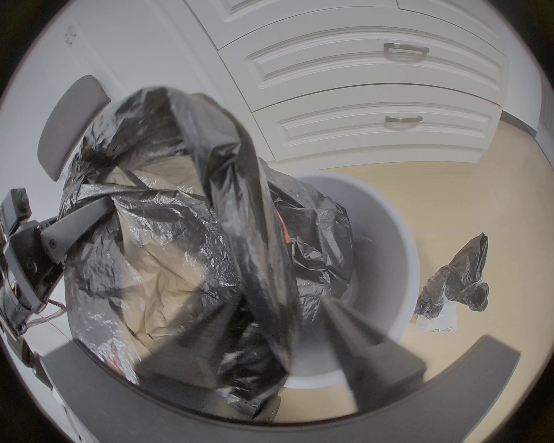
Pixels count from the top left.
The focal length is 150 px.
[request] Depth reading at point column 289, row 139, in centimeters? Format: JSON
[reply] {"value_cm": 41.0}
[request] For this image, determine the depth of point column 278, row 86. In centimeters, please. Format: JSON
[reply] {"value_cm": 27.8}
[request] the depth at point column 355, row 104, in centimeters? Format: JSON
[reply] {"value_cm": 28.1}
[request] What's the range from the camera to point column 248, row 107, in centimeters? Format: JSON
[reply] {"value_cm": 33.5}
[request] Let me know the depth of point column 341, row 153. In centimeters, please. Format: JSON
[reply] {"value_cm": 42.7}
